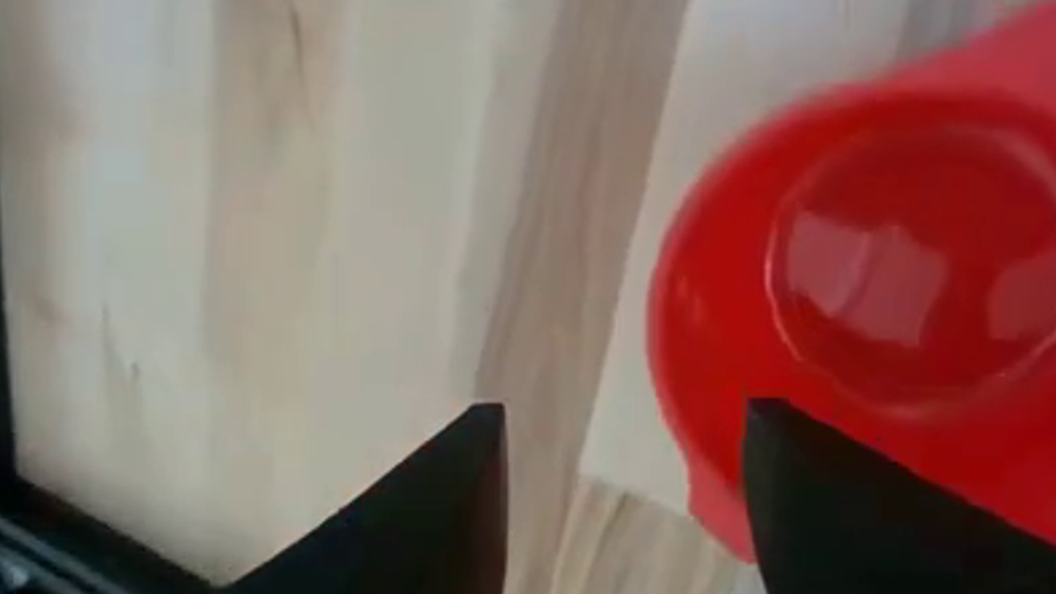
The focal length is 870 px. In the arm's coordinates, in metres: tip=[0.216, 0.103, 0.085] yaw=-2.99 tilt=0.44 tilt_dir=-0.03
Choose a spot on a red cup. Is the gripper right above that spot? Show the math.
Red cup: pixel (936, 307)
Spot straight below the gripper: (760, 277)
Error right in the picture ≈ 0.035 m
Error up in the picture ≈ -0.003 m
Picture right, in the arm's axes = (cos(yaw), sin(yaw)) = (cos(-2.99), sin(-2.99)) = (-0.989, -0.151)
Picture up, in the arm's axes = (-sin(yaw), cos(yaw)) = (0.151, -0.989)
Move = error right × picture right + error up × picture up = 0.035 × (-0.989, -0.151) + (-0.003) × (0.151, -0.989) = (-0.035, -0.002) m
Goal = tip + move = (0.216, 0.103) + (-0.035, -0.002) = (0.181, 0.101) m
Length of the move = √((-0.035)² + (-0.002)²) = 0.035 m
Lined up (within 0.02 m)? 0.035 ≥ 0.02, so no
